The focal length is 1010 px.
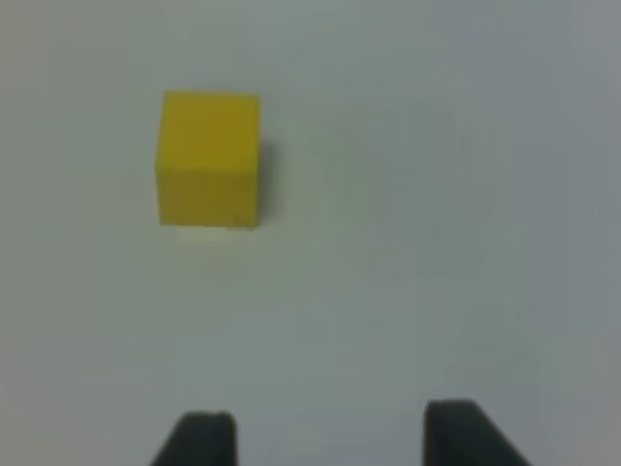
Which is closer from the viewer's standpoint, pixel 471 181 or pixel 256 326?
pixel 256 326

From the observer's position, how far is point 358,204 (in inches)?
17.02

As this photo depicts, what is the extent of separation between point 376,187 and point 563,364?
10.7 cm

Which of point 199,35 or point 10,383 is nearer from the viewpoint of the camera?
point 10,383

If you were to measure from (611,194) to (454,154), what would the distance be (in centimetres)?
6.9

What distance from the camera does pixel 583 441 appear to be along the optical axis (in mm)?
379

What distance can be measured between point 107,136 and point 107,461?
5.88 inches

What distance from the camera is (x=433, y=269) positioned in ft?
1.367

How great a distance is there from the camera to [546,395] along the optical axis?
38.8cm

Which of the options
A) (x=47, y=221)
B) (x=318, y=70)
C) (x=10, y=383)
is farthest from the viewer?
(x=318, y=70)

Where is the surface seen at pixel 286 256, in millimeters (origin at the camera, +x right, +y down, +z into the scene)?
(-10, 10, 415)

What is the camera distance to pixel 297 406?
37.7 cm

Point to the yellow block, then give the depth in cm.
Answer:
(207, 157), 39.2 cm

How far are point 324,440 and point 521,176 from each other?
0.154 metres

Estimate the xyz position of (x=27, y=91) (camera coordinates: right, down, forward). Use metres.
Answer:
(-0.127, -0.064, 0.454)

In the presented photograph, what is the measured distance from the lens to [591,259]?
425mm

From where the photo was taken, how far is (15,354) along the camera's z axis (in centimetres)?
38.0

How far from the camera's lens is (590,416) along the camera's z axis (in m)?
0.385
